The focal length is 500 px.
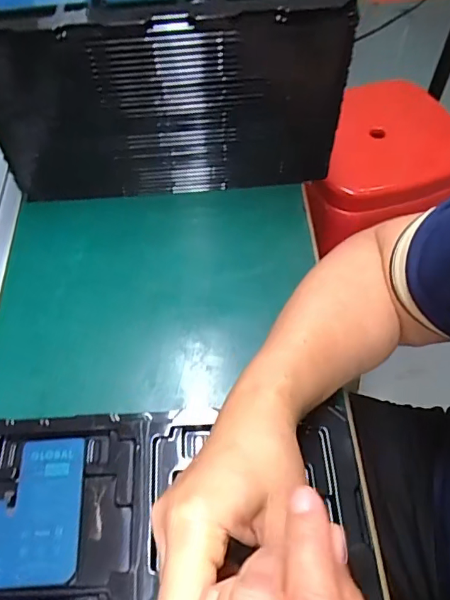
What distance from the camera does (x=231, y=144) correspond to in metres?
0.479

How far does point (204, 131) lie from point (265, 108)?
5.9 cm

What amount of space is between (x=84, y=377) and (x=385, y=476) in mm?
343

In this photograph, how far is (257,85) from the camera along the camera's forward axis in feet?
1.418

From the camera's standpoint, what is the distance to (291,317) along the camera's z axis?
335 millimetres

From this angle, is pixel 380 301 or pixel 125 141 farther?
pixel 125 141

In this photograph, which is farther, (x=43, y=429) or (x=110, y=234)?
(x=110, y=234)

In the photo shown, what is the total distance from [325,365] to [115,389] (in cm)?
17.7

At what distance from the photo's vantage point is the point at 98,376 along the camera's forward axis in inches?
16.00

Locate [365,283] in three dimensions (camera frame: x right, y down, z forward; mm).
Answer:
(100, -12, 360)

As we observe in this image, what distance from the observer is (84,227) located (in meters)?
0.499

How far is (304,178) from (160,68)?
7.25 inches

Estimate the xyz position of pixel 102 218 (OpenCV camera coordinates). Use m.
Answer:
(-0.126, -0.083, 0.507)

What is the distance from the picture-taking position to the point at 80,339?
1.413 ft

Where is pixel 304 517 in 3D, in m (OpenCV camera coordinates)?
(0.028, 0.077, 0.175)

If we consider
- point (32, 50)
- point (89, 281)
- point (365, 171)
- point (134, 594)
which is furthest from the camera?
point (365, 171)

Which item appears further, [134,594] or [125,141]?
[125,141]

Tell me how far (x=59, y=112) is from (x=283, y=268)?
24.7cm

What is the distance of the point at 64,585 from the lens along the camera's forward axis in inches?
11.55

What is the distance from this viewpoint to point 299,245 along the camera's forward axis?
489 mm

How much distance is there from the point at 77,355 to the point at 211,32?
0.282 meters

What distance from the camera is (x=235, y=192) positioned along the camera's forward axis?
1.713 ft

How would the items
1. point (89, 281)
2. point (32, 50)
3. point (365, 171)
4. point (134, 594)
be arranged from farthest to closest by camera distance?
point (365, 171)
point (89, 281)
point (32, 50)
point (134, 594)
